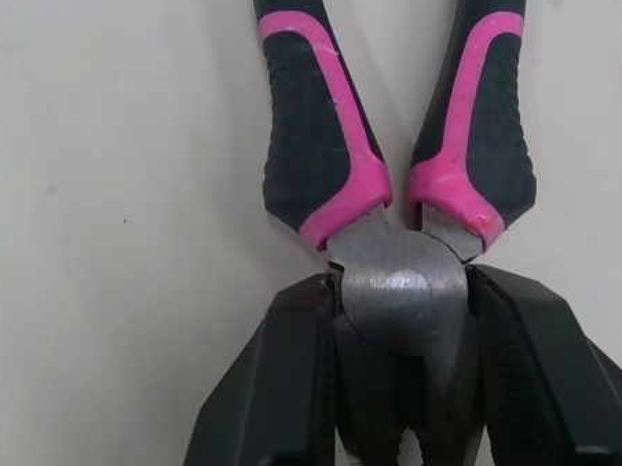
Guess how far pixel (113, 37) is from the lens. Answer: About 12.0 centimetres
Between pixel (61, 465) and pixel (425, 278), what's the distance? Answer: About 7.3 centimetres
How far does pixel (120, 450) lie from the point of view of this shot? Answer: About 10.0 centimetres
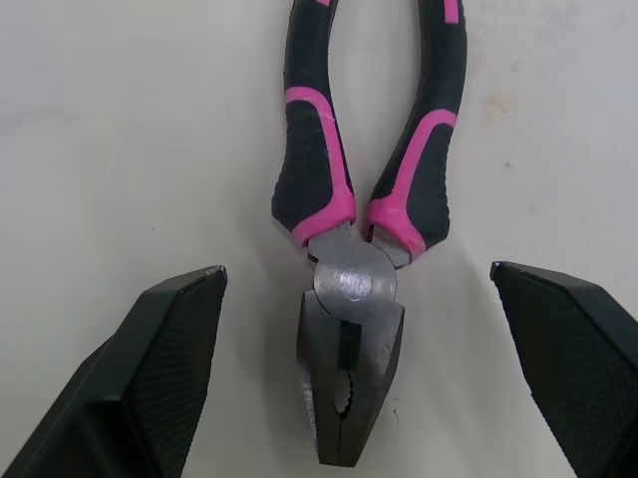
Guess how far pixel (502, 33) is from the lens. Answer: About 13.8 centimetres
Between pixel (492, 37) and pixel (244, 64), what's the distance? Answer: About 8.7 centimetres
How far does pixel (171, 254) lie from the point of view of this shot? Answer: About 11.4 centimetres
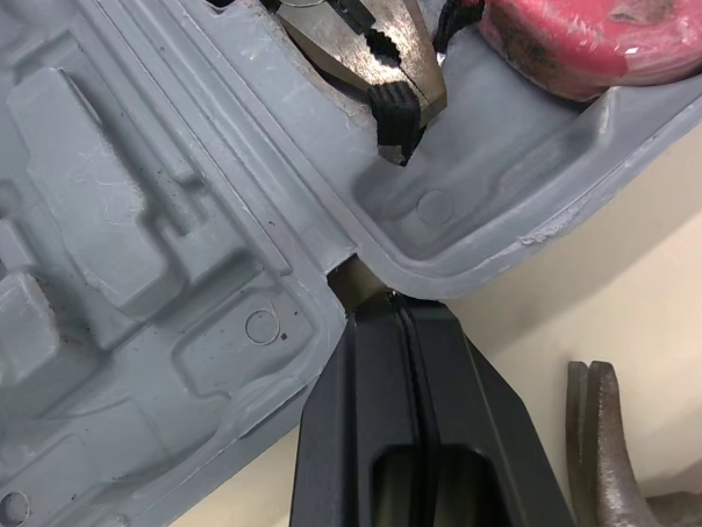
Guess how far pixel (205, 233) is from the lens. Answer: About 10.2 centimetres
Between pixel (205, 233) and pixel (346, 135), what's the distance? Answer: About 3.8 centimetres
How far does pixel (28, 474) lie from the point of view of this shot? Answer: About 10.2 centimetres
